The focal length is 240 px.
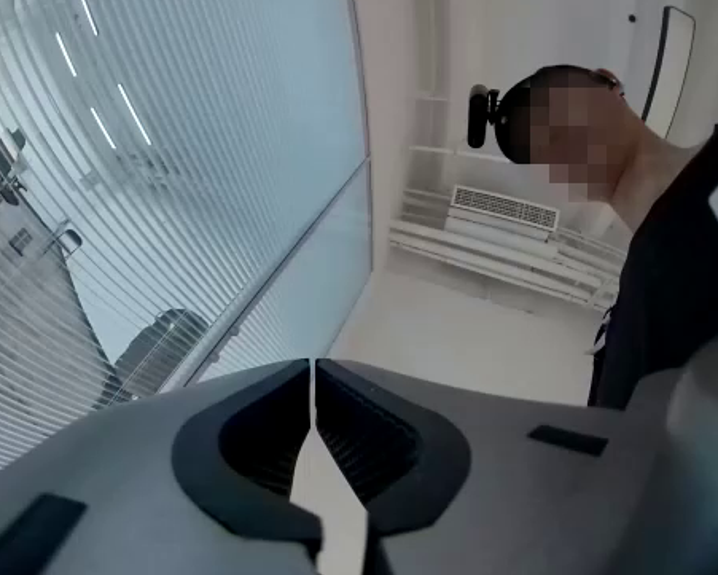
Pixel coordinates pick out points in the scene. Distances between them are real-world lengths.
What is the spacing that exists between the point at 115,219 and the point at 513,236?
2209 millimetres

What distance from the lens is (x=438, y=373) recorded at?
1.602 meters

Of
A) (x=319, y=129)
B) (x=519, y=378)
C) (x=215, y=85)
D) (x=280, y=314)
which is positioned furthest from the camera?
(x=519, y=378)

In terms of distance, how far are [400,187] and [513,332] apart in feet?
4.611

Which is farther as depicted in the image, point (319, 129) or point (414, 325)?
point (414, 325)

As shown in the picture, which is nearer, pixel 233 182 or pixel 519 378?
pixel 233 182

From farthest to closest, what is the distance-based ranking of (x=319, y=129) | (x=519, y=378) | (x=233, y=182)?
(x=519, y=378) → (x=319, y=129) → (x=233, y=182)

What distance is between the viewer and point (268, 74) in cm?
45.4

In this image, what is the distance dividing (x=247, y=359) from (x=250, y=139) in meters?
0.772

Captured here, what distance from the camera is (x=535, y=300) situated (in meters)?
1.861

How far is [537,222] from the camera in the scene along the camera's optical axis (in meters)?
1.594

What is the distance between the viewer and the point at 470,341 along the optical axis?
1.709m

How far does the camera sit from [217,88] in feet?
1.184

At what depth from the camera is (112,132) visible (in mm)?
225

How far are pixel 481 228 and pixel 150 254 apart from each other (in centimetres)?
202.2

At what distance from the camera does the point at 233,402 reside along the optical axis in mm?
70

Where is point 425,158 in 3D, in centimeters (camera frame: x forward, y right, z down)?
(180.0, 58.3, -103.5)

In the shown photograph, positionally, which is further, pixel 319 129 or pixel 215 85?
pixel 319 129

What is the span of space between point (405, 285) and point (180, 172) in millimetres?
1772

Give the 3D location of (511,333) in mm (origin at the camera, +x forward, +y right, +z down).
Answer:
(1723, 1143, 368)

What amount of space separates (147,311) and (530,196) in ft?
7.626

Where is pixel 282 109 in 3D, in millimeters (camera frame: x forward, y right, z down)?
(552, -208, -516)

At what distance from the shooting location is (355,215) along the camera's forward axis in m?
1.252
